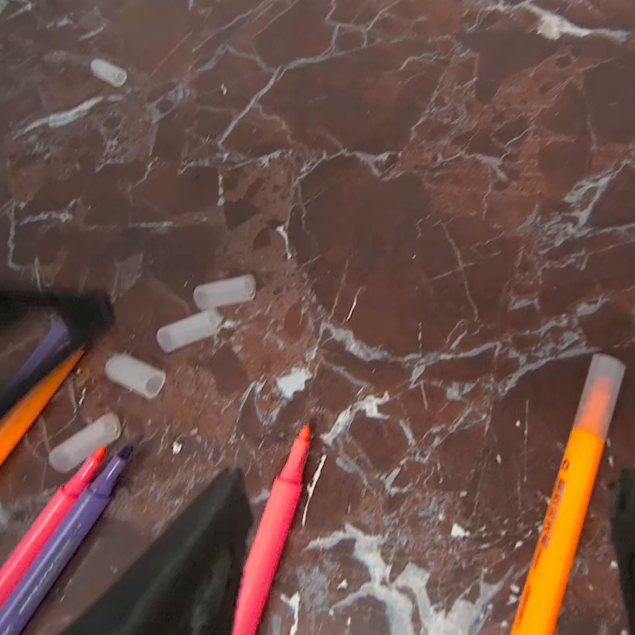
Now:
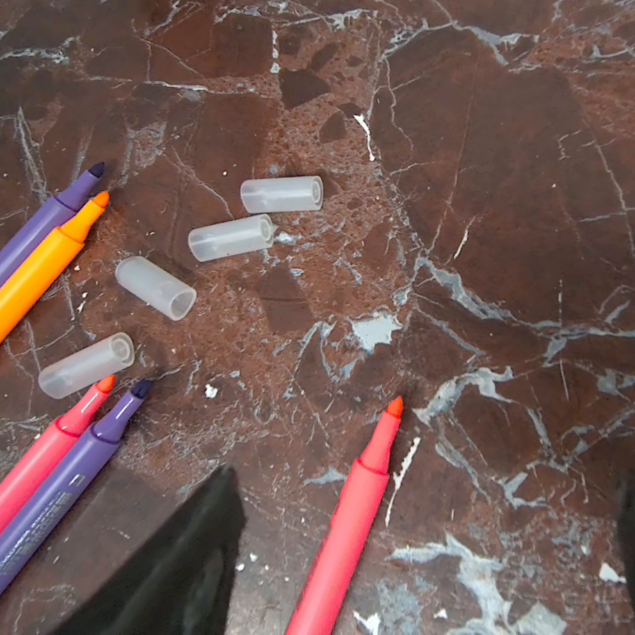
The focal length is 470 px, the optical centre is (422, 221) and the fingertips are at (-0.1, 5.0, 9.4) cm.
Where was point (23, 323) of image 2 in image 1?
[38, 420]
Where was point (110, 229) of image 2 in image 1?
[103, 338]
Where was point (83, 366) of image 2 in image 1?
[82, 442]
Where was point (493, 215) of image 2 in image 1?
[373, 284]
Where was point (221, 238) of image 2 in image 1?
[181, 331]
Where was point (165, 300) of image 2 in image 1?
[141, 384]
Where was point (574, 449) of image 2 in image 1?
[432, 444]
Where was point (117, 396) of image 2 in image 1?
[107, 461]
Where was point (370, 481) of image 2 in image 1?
[287, 490]
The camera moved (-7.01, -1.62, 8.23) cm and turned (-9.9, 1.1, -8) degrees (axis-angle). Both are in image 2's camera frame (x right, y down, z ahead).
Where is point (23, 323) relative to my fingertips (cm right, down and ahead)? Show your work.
Match in image 1: (38, 420)
Lens distortion: small, but non-square pixels can throw off triangulation
Depth ~ 23.8 cm
Right of the camera ~ -20.2 cm
Down from the camera ~ 4.8 cm
From the fingertips = (right, down, depth) - fingertips = (-20.2, 4.8, 23.8) - (-0.1, 5.0, 9.4) = (-20.1, -0.2, 14.4) cm
Between the fingers? no
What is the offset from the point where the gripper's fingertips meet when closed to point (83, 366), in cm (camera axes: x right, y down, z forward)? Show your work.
Match in image 1: (82, 442)
Lens distortion: small, but non-square pixels can throw off triangulation
Depth ~ 21.1 cm
Right of the camera ~ -15.2 cm
Down from the camera ~ 6.1 cm
From the fingertips = (right, down, depth) - fingertips = (-15.2, 6.1, 21.1) - (-0.1, 5.0, 9.4) = (-15.1, 1.1, 11.7) cm
Between the fingers? no
